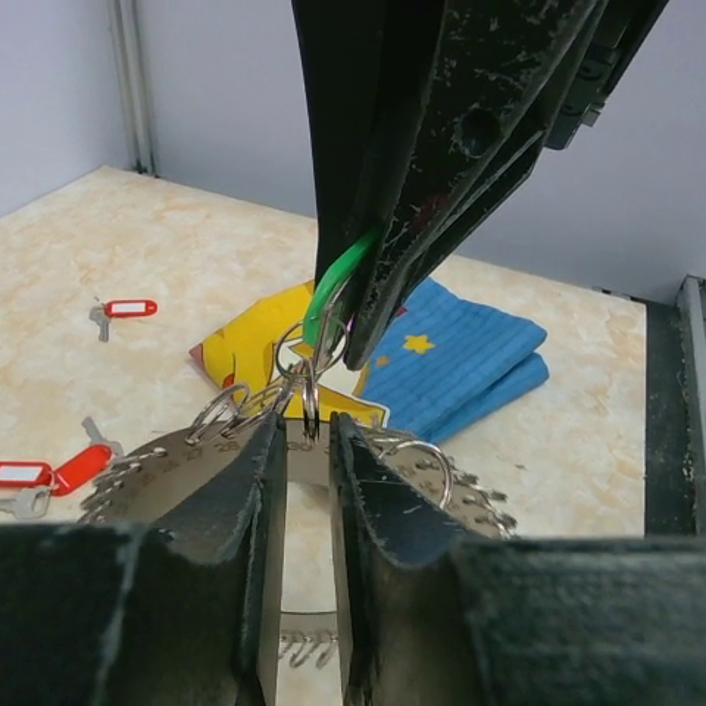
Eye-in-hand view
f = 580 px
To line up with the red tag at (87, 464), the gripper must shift left.
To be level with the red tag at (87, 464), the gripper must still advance 114mm.
